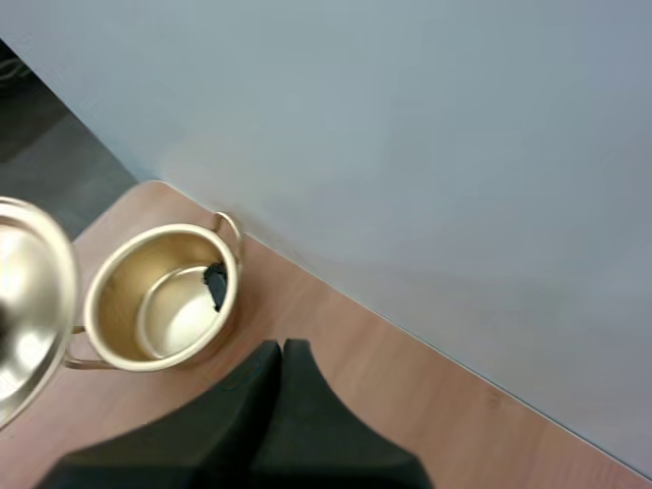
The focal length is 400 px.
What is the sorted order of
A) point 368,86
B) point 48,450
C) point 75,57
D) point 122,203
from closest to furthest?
1. point 368,86
2. point 75,57
3. point 48,450
4. point 122,203

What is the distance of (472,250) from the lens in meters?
0.221

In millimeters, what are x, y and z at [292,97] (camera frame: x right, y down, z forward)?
(-19, -80, 209)

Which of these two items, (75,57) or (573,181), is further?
(75,57)

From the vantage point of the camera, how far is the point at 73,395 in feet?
1.469

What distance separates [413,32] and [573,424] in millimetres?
358

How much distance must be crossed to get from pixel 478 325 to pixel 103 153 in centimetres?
202.1

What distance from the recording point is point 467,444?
36.2 centimetres

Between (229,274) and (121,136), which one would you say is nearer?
(229,274)

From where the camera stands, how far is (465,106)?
0.147 metres

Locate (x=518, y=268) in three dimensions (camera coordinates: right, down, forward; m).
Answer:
(0.100, 0.011, 0.208)

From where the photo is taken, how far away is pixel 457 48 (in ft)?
0.427

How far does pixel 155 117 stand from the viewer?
0.373m

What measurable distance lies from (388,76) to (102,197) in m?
1.841

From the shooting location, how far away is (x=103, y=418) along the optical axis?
42.9 cm

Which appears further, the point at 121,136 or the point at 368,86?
the point at 121,136

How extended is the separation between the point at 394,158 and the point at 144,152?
0.432m

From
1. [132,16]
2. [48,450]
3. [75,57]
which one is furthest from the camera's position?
[48,450]

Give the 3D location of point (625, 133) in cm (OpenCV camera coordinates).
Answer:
(9.1, -3.5, 11.9)

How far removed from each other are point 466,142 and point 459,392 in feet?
0.985

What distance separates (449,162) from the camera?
0.176m

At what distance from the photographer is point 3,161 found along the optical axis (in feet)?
6.430

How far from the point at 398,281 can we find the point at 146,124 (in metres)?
0.307
